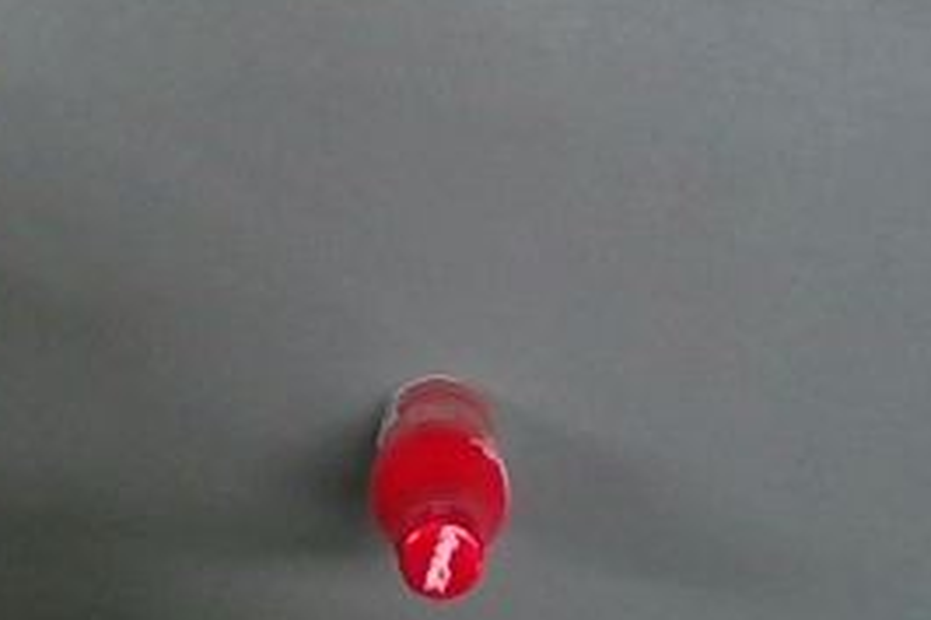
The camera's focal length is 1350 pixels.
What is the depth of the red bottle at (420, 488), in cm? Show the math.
True size ~ 5.0 cm
Edge pixels: (372, 488), (509, 488)
Size in the image = 509 - 372 = 137 px
Distance = focal length * true size / size in the image = 1350 * 5.0 / 137 = 49.3 cm
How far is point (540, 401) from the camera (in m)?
0.616
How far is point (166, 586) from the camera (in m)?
0.626
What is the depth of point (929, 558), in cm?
62.5
